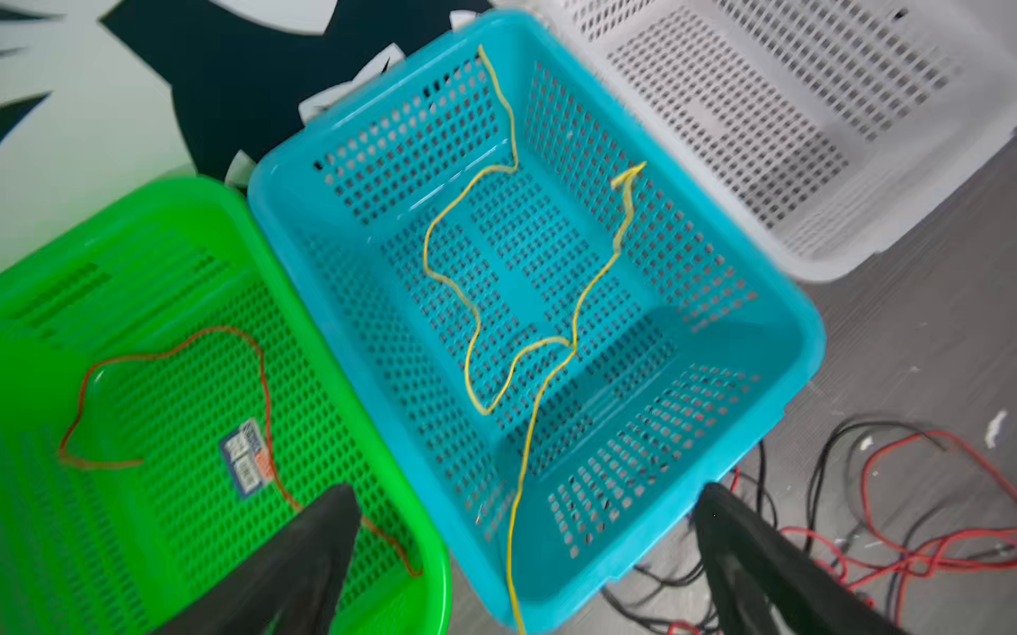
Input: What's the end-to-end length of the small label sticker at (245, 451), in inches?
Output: 2 in
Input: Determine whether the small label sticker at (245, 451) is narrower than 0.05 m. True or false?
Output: true
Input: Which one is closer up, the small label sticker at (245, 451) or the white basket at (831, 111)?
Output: the small label sticker
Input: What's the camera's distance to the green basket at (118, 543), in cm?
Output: 28 cm
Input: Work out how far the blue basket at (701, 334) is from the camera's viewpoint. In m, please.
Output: 0.30 m
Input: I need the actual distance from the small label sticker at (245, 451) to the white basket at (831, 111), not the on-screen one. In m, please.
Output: 0.64 m
